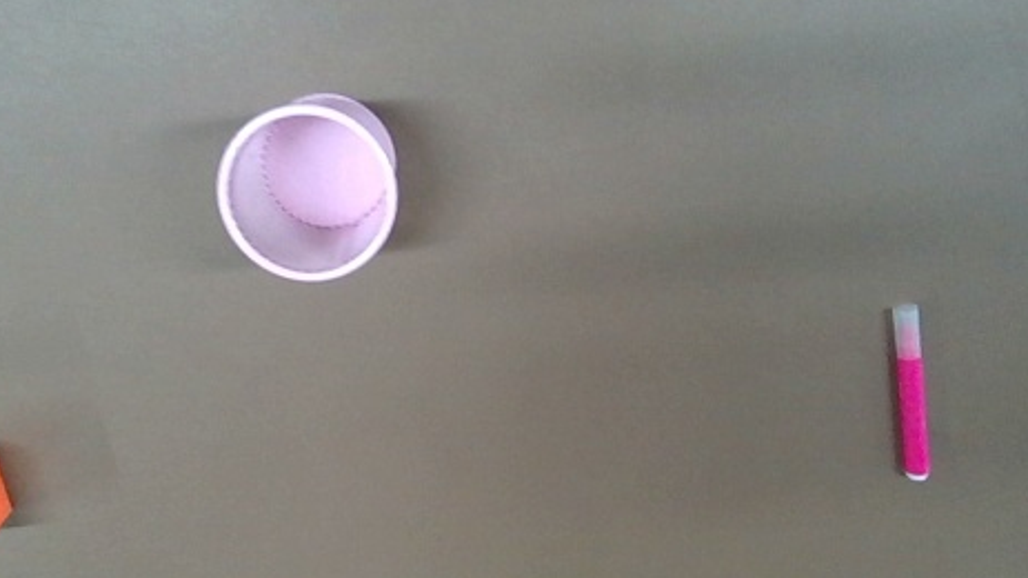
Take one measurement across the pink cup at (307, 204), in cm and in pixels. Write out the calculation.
Physical size: about 9.5 cm
Edge pixels: (307, 96), (307, 281)
Apparent size = 281 - 96 = 185 px
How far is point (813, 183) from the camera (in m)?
0.535
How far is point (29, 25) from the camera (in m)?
0.494
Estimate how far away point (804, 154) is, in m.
0.529
